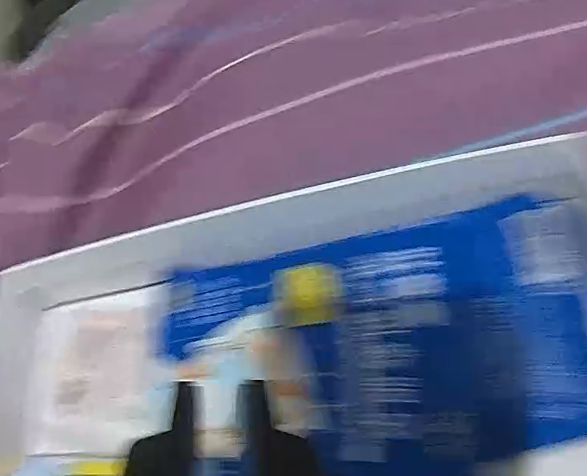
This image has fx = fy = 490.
Estimate the camera's range to the surface at 59,116.
Answer: Approximately 24.7 centimeters.
Tell me how far into the scene the surface at 14,274 sits, measured from the camera.
Answer: Depth: 19.8 centimeters.
Any idea how far the surface at 496,322 is from the blue packet at 430,340?
Answer: Around 2.5 centimeters, point to point.
From this vantage point, how far off is the surface at 226,316?
Answer: 19.3 centimeters from the camera.
The surface at 10,362 or the blue packet at 430,340: which one is farther away from the camera?
Answer: The surface at 10,362 lies farther out.
